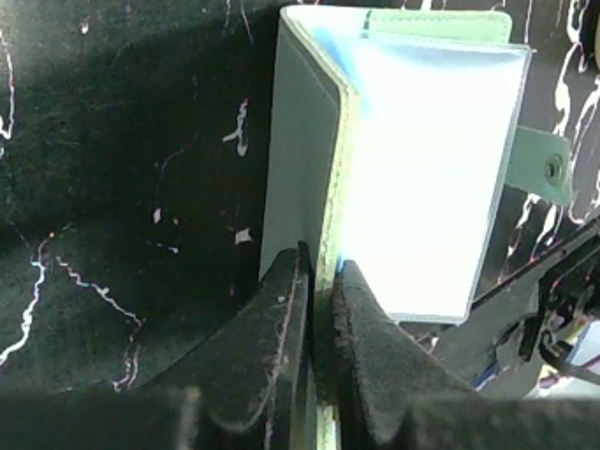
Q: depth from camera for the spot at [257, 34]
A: 17.4 cm
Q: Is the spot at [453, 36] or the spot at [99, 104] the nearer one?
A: The spot at [99, 104]
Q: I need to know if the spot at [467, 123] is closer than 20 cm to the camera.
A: Yes
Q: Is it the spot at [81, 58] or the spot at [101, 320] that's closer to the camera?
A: The spot at [81, 58]
